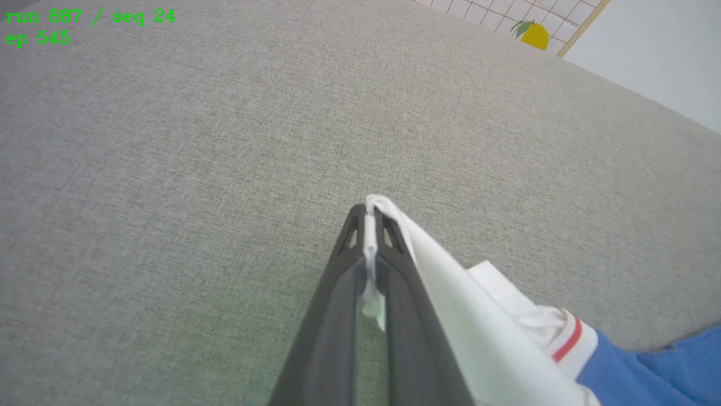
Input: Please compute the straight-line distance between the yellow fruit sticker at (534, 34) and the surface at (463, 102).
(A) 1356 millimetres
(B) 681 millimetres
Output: B
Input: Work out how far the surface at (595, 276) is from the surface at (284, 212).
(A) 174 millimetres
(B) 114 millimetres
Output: A
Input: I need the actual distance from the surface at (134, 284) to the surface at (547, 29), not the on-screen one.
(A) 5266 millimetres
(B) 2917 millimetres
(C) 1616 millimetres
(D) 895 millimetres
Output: D
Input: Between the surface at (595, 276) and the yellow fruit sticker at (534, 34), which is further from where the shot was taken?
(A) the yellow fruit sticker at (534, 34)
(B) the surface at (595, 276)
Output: A
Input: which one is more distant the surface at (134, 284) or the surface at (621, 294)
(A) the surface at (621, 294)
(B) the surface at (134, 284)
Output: A
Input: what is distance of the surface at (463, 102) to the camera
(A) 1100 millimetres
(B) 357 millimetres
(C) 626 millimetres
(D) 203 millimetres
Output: D
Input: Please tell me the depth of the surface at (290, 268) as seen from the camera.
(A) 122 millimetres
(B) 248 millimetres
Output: A
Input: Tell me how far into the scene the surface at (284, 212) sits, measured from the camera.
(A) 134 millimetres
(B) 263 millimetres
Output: A
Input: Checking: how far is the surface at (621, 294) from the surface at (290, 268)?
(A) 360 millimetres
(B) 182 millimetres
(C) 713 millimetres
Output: B
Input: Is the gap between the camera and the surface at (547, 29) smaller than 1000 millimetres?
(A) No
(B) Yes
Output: B
